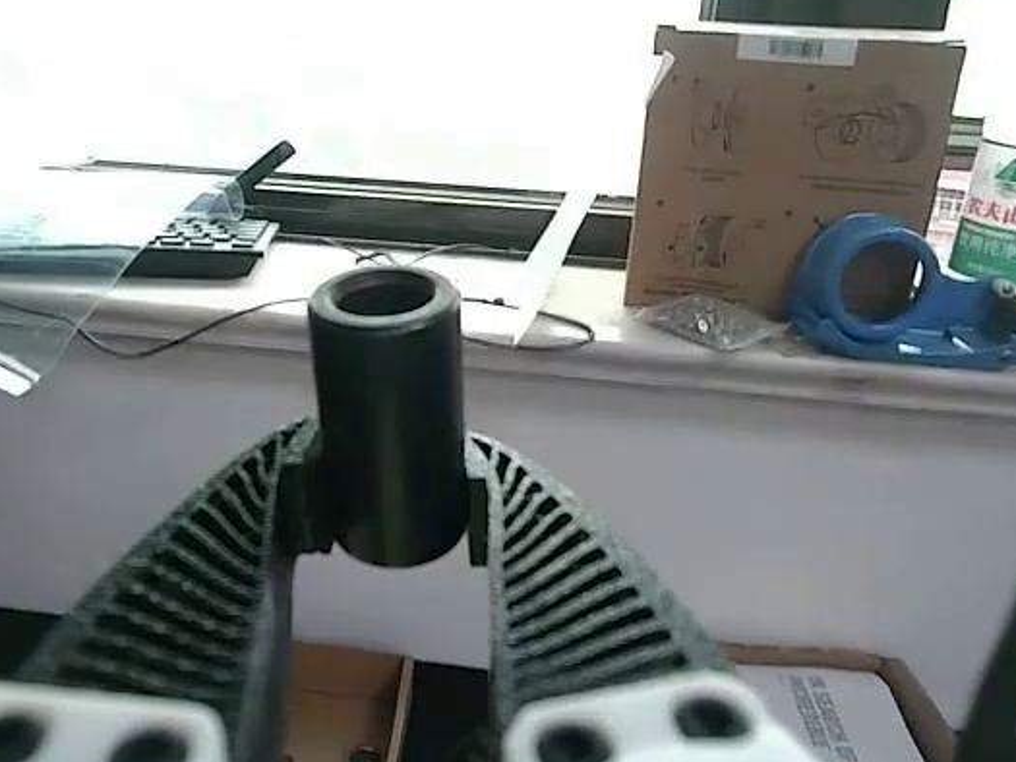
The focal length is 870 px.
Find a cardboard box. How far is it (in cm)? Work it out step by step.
Position in the image: (780, 128)
Opposite edges: (642, 158), (936, 181)
Size in pixels = sqrt((936 - 642)^2 + (181 - 158)^2) = 295 px
Actual size: about 17.7 cm
Depth = focal length * actual size / size in pixels = 870 * 17.7 / 295 = 52.2 cm
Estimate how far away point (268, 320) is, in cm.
58.4
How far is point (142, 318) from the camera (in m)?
0.597
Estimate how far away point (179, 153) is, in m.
0.828
